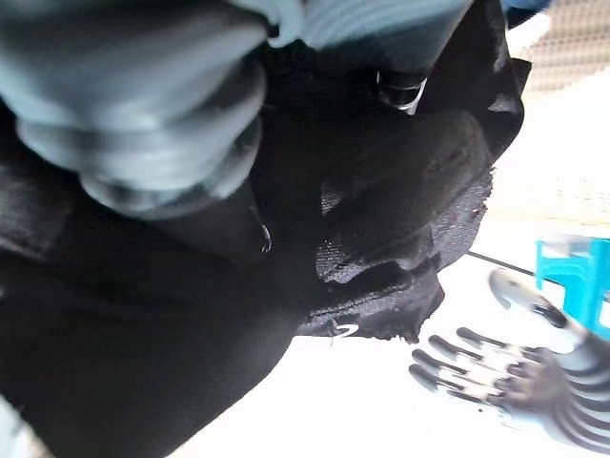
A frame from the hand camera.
> The spot at (x=21, y=116) vs the spot at (x=102, y=420), which is nearer the lens? Format: JSON
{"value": "spot at (x=21, y=116)"}
> Find the distance between the spot at (x=228, y=248) and the spot at (x=30, y=310). [centimetres] Format: JSON
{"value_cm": 5.4}
> What's the camera depth reading for the spot at (x=25, y=68)? [centimetres] Format: JSON
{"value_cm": 3.9}
